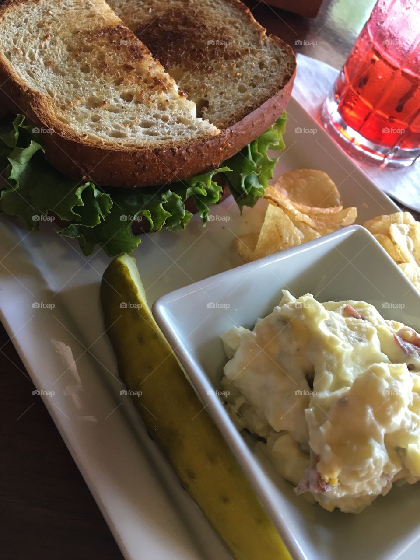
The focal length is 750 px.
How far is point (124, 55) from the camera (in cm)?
35.3
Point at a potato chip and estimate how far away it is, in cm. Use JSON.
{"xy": [313, 213], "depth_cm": 37.4}
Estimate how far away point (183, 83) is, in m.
0.369
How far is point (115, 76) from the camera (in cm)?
34.8
